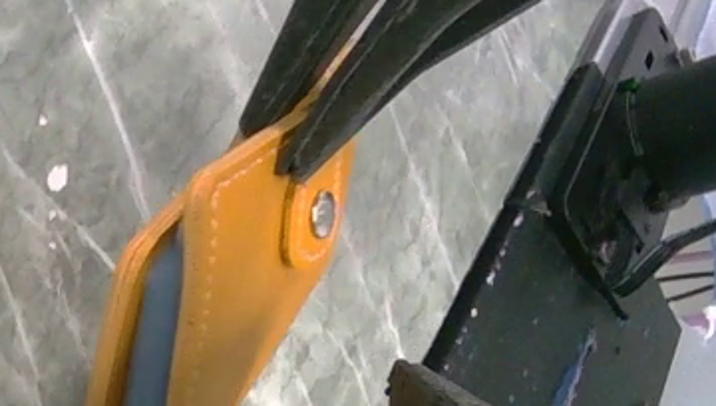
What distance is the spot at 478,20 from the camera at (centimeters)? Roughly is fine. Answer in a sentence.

Measured from the camera, the spot at 478,20 is 16 cm away.

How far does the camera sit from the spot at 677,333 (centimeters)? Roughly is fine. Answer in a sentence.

The spot at 677,333 is at a depth of 46 cm.

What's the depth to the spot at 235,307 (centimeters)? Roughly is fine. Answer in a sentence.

The distance from the camera to the spot at 235,307 is 14 cm.

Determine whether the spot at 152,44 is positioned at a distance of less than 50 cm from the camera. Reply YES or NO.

YES

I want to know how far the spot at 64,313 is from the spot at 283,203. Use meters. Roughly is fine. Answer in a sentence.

The actual distance between the spot at 64,313 and the spot at 283,203 is close to 0.08 m.

